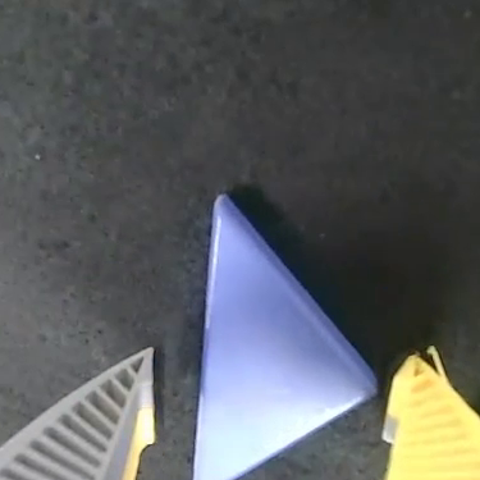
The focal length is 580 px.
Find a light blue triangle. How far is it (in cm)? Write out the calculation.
Location: (282, 373)
Edges: (204, 348), (362, 360)
Size in pixels = √((362 − 204)² + (360 − 348)²) = 158 px
Real size ≈ 2.7 cm
Depth = focal length × real size ÷ size in pixels = 580 × 2.7 ÷ 158 = 9.9 cm
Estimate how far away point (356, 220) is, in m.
0.093
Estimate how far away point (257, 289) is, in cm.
9.6
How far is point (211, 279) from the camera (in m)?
0.097
